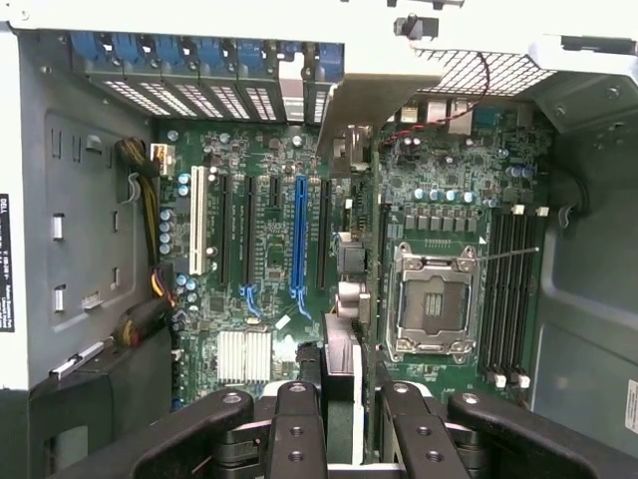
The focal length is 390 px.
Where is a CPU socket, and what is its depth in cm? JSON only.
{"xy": [433, 289], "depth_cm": 32.9}
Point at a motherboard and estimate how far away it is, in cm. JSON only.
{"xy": [266, 237], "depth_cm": 32.4}
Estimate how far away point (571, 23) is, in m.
0.186
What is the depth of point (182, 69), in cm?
20.7
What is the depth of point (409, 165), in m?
0.322
